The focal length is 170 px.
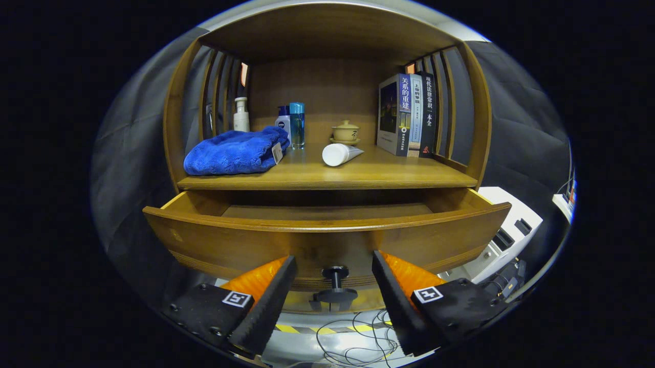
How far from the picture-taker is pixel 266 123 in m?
0.485

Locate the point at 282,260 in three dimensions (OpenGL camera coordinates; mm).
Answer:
(-42, -69, -128)

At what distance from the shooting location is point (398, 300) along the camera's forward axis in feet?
0.223

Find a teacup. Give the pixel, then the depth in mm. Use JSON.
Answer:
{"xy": [345, 132], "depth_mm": 430}

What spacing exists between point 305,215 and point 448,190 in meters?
0.305

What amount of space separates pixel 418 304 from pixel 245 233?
13.9 cm

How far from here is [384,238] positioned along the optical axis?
0.441ft

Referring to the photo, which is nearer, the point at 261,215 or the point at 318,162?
the point at 318,162

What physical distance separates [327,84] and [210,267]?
59.5cm

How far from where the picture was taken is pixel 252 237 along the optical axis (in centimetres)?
12.7

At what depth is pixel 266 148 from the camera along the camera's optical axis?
0.784 feet

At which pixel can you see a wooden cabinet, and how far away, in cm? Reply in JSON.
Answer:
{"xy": [327, 176], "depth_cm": 22.7}

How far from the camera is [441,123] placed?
0.309 m

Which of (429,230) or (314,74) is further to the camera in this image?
(314,74)

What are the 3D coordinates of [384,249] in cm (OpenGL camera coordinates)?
(4.8, -6.2, -14.0)

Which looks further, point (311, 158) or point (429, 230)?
point (311, 158)

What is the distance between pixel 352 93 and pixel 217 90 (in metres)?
0.405

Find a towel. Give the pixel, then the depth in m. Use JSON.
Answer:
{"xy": [233, 152], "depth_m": 0.209}

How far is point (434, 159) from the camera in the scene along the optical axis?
36.4cm

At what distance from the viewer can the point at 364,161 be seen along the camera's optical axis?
0.310m
